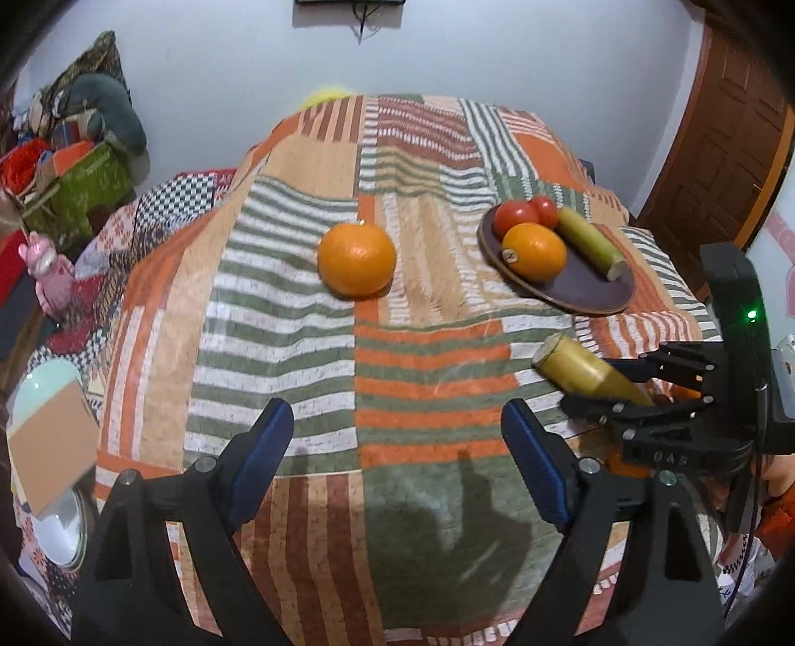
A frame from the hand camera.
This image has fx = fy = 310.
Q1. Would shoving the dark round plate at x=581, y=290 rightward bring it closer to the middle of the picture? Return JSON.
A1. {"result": "no"}

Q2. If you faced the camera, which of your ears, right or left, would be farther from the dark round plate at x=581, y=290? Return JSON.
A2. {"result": "right"}

